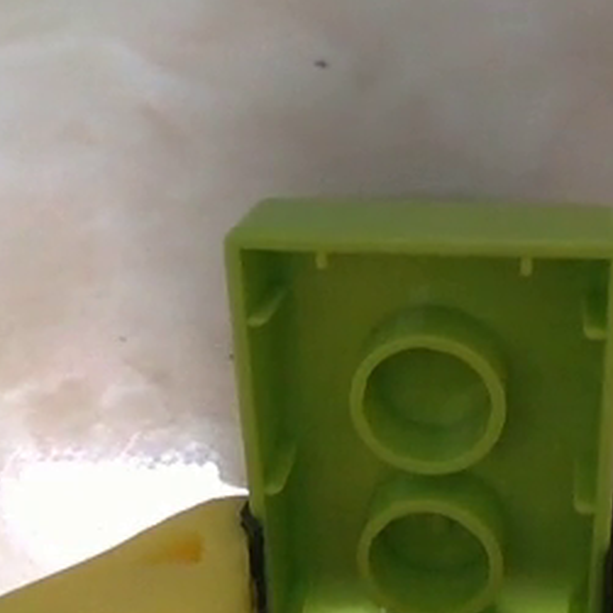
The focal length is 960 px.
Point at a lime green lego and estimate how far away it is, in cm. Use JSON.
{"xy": [426, 348], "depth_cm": 8.1}
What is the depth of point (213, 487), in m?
0.104
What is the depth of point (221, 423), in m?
0.101
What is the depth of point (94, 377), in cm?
10.1
